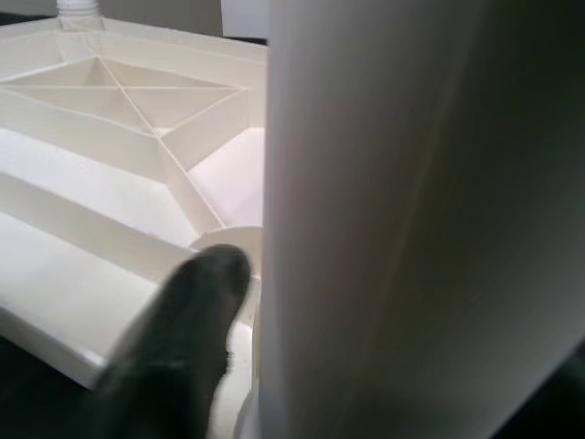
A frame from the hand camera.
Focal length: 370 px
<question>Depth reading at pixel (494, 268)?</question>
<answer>~0.055 m</answer>
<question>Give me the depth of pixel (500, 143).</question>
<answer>~0.046 m</answer>
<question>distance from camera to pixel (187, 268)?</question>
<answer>~0.078 m</answer>
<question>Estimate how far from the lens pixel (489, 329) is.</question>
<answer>~0.062 m</answer>
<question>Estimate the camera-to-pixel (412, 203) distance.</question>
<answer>~0.053 m</answer>
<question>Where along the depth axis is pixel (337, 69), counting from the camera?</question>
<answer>~0.053 m</answer>
